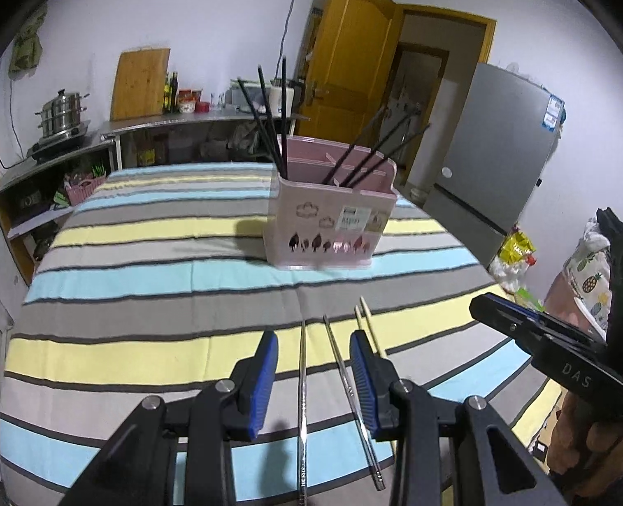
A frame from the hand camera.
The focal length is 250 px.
Prompt: how far away is pixel [337, 207] from the camera in this shot
Response: 10.8 in

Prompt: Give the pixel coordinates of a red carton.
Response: red carton not visible

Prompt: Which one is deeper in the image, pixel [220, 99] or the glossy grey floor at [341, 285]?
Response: not visible

Prompt: Find any worktop. Give the pixel, then the depth in inches.
Response: [152, 274], 9.8 in

Prompt: Which one's nearer, pixel [195, 193] or pixel [470, 286]?
Response: pixel [470, 286]

Prompt: Depth of the pink utensil holder from the viewer?
Response: 11.2 in

